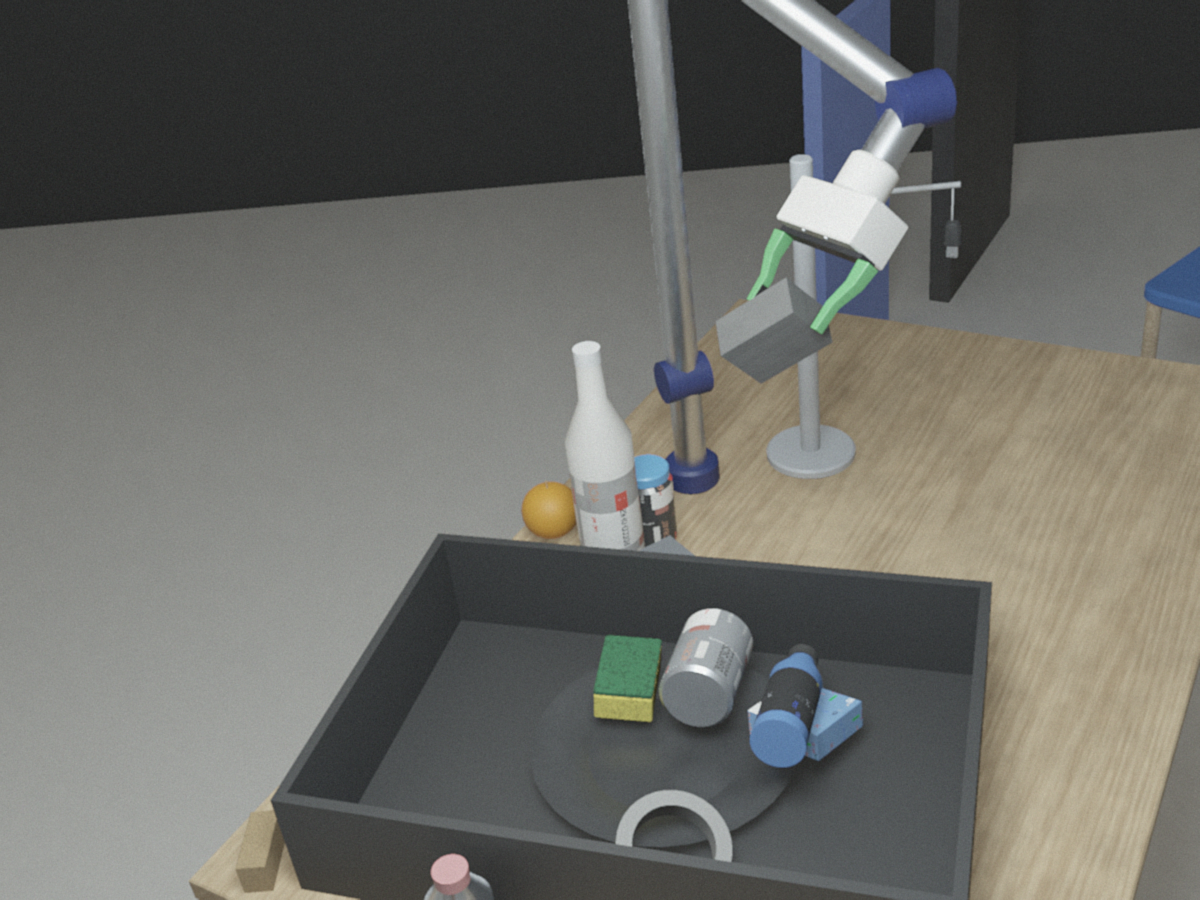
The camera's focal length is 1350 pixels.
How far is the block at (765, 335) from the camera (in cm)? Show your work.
Actual size ≈ 10.5 cm
Edge pixels: (726, 359), (819, 304)
Apparent size = √((819 - 726)² + (359 - 304)²) = 108 px
Distance = focal length · actual size / apparent size = 1350 · 10.5 / 108 = 131.2 cm
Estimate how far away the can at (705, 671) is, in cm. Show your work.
Actual size ≈ 12.3 cm
Edge pixels: (684, 722), (731, 613)
Apparent size = √((731 - 684)² + (722 - 613)²) = 119 px
Distance = focal length · actual size / apparent size = 1350 · 12.3 / 119 = 139.5 cm
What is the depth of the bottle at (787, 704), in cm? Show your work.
Actual size ≈ 5.0 cm
Edge pixels: (763, 697), (815, 713)
Apparent size = √((815 - 763)² + (713 - 697)²) = 54 px
Distance = focal length · actual size / apparent size = 1350 · 5.0 / 54 = 125.0 cm
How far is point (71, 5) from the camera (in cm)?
427.9
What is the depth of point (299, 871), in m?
1.25
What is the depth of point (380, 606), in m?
2.70
